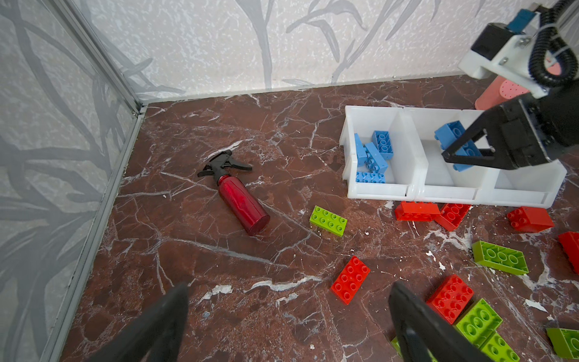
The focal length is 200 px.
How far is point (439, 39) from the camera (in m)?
0.580
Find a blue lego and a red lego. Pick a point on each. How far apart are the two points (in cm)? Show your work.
Blue lego: pixel (381, 137), depth ~ 46.6 cm
Red lego: pixel (354, 273), depth ~ 32.0 cm
Gap in the image plane ~ 25.2 cm
Depth gap = 46.6 - 32.0 = 14.6 cm
Distance = sqrt(gap in the image plane**2 + depth gap**2) = sqrt(25.2**2 + 14.6**2) = 29.1 cm
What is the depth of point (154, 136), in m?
0.499
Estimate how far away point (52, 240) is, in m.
0.359
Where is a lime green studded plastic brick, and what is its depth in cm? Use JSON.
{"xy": [505, 259], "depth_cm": 32.7}
